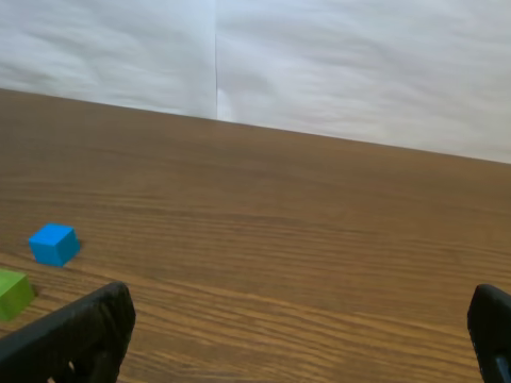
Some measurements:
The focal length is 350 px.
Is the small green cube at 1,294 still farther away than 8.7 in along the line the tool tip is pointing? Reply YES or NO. NO.
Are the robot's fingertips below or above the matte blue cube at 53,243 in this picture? Below.
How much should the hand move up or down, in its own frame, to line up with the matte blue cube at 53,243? 11.2 cm down.
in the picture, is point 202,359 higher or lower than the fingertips Lower.
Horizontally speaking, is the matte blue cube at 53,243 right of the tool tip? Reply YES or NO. NO.
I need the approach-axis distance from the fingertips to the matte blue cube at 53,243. 17.6 cm.
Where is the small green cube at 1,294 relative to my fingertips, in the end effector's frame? 22.5 cm left / 11.4 cm down / 11.5 cm forward.
